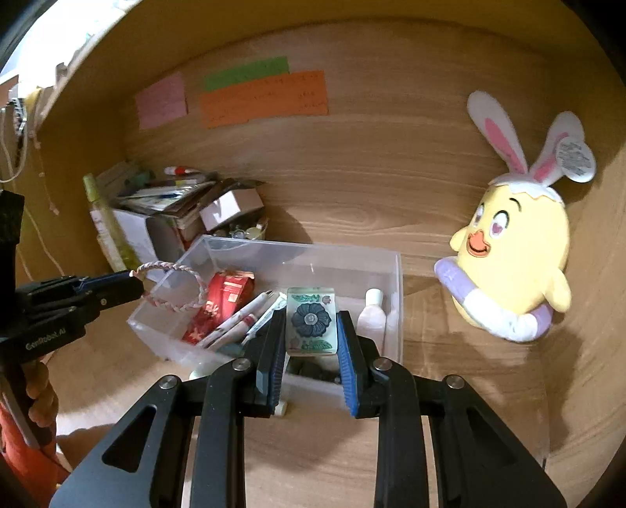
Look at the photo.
The camera's distance to the spot at pixel (414, 162) comes out to 27.7 centimetres.
Of the spot at pixel (334, 413) and the spot at pixel (452, 118), the lower depth value goes to the spot at pixel (334, 413).
The z-distance from the camera to the spot at pixel (261, 99) is 28.3 centimetres.
